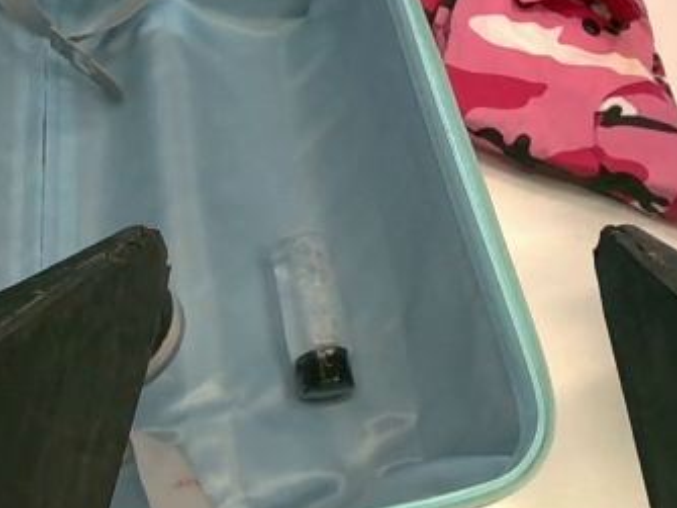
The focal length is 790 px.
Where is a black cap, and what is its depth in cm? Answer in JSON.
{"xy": [324, 373], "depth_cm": 42.5}
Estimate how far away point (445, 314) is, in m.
0.42
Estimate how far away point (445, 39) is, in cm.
60.7
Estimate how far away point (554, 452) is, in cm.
46.8
